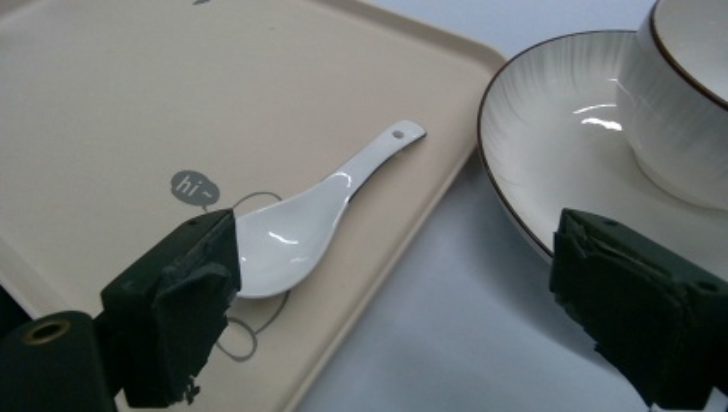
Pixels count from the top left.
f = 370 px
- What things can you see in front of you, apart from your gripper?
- A tray, a spoon, a saucer and a cup.
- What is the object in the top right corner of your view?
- A white cup.
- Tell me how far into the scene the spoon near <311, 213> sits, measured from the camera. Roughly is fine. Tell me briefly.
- The camera is separated from the spoon near <311, 213> by 18 centimeters.
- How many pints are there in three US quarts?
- There are six US pints in three US quarts.
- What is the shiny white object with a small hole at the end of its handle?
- It is a white soup spoon.
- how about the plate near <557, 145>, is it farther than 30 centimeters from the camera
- Nope.
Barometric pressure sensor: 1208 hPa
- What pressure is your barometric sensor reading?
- 1208 hPa.
